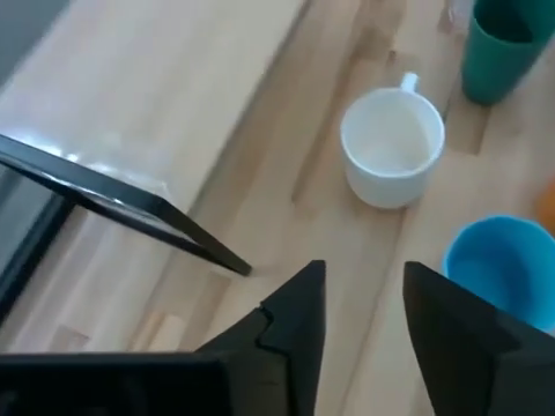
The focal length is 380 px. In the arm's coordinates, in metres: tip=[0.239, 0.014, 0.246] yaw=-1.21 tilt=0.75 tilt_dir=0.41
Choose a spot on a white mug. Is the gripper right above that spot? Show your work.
White mug: at (392, 147)
Going straight down, the gripper lands at: (356, 343)
Offset right in the picture ≈ 0.041 m
Offset up in the picture ≈ 0.181 m
Picture right, in the arm's axes = (cos(yaw), sin(yaw)) = (cos(-1.21), sin(-1.21)) = (0.353, -0.936)
Picture up, in the arm's axes = (-sin(yaw), cos(yaw)) = (0.936, 0.353)
Move = offset right × picture right + offset up × picture up = 0.041 × (0.353, -0.936) + 0.181 × (0.936, 0.353) = (0.184, 0.026) m
Goal = tip + move = (0.239, 0.014) + (0.184, 0.026) = (0.423, 0.040) m
Distance to move = √(0.184² + 0.026²) = 0.186 m
Lined up (within 0.02 m)? 0.186 ≥ 0.02, so no
